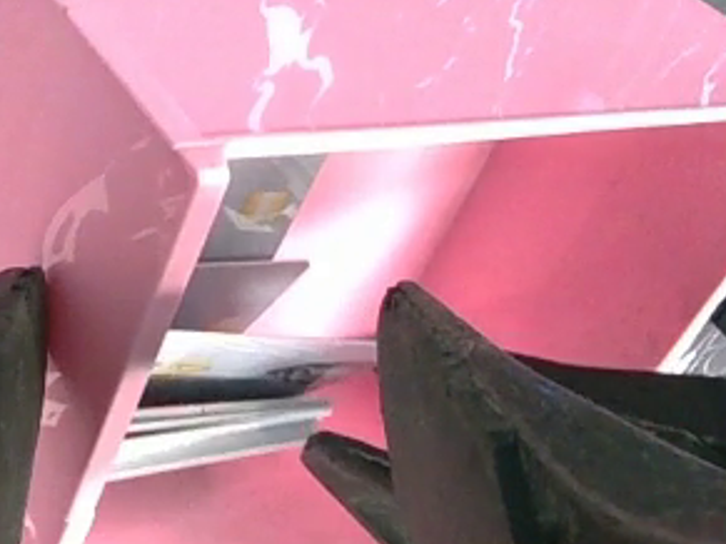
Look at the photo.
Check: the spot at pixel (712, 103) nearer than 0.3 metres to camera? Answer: yes
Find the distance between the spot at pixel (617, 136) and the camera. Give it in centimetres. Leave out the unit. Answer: 26.0
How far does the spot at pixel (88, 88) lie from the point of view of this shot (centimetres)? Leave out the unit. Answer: 12.7
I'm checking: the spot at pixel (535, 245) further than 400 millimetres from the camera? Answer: no
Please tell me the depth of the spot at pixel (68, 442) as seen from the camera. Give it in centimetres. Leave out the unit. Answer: 14.0
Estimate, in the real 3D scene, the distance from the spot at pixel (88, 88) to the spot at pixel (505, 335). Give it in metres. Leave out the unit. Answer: 0.185
